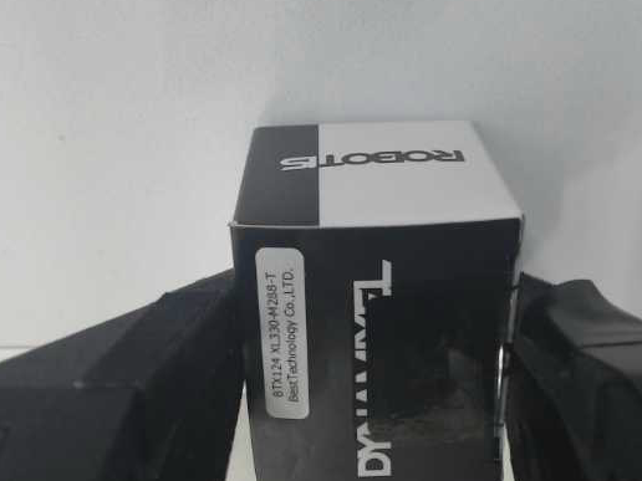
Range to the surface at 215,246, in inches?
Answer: 8 inches
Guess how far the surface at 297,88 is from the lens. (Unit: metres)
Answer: 0.18 metres
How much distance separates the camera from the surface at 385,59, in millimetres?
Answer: 174 millimetres
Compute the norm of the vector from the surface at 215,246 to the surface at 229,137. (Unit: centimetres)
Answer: 3 centimetres
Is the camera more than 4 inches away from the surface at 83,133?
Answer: yes
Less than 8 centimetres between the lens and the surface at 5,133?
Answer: no
